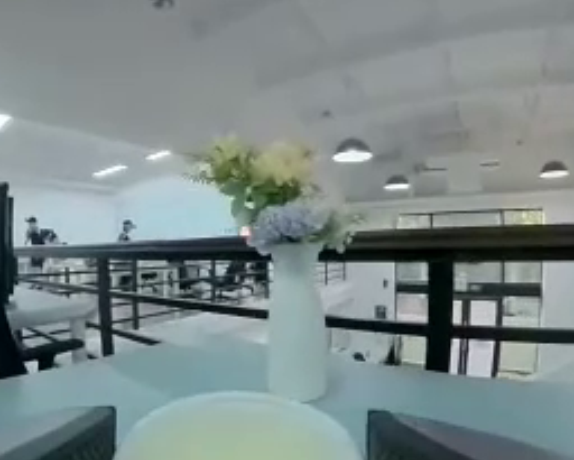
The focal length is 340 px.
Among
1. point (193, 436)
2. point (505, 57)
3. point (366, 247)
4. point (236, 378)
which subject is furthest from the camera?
point (505, 57)

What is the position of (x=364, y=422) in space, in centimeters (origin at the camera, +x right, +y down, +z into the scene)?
(10.8, 25.4, 41.2)

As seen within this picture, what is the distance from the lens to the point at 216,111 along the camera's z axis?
4.866 m

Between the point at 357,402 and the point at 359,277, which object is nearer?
the point at 357,402

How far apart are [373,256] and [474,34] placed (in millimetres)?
4427

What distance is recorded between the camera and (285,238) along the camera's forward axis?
48.9cm

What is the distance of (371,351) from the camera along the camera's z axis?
689.8 cm

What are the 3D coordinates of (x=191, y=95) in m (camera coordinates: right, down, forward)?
(-1.269, -1.862, 4.364)

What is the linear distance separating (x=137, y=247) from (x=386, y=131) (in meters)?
5.709

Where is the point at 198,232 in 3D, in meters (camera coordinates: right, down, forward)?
(-1.692, 0.034, 6.328)

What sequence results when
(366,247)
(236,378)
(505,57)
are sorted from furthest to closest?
(505,57)
(366,247)
(236,378)

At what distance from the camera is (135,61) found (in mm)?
3424

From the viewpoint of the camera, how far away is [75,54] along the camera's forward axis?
9.139 feet

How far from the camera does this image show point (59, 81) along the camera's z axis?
2.748 meters

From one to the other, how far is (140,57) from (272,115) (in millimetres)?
2692

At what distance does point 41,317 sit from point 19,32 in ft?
9.126

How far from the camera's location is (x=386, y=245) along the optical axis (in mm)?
796

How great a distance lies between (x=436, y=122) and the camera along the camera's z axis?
566.4 cm

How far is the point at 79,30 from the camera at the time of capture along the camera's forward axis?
106.69 inches

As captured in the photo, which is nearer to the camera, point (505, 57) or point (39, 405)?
point (39, 405)

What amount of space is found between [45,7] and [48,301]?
9.415 feet

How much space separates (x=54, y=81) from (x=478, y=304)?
8259 millimetres
